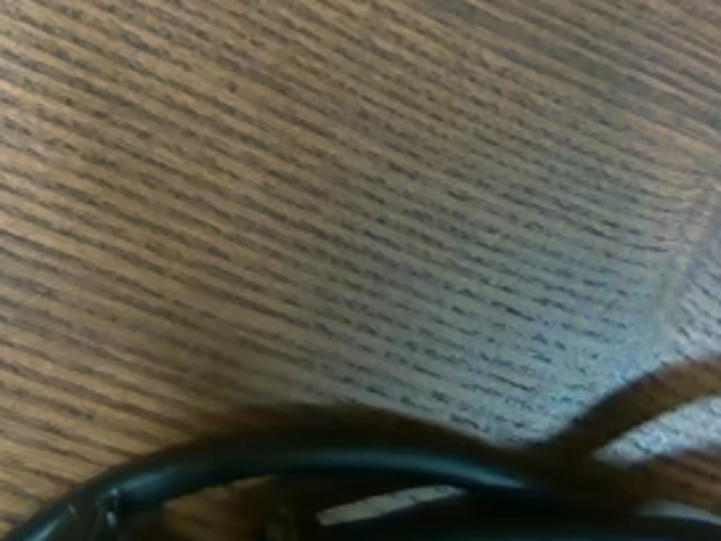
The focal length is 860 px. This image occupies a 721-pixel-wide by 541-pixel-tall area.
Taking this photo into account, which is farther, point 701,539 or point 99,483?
point 701,539

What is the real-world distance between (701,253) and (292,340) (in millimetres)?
57

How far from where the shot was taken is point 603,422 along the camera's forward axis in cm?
12.3

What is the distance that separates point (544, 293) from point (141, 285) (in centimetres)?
5.2

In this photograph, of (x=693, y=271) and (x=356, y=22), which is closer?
(x=356, y=22)

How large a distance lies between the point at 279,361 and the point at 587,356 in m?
0.042

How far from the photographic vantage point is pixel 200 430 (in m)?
0.102

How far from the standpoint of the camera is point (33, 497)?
9.6cm

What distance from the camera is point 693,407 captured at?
128 mm

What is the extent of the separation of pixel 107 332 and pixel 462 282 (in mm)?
44

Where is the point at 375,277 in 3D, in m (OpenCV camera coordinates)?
(0.001, 0.001, 0.106)

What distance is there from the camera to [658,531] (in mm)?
117

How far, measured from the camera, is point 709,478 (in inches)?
5.18

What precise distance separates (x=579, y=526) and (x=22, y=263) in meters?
0.075

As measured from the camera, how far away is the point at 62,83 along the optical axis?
88 millimetres

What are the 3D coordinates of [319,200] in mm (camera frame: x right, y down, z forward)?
(-5, -8, 101)

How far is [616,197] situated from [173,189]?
0.057m

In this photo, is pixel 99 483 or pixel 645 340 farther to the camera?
pixel 645 340

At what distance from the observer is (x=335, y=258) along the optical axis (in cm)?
10.4

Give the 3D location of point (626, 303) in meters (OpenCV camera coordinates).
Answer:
(0.034, 0.004, 0.120)

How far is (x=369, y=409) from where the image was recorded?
0.110m
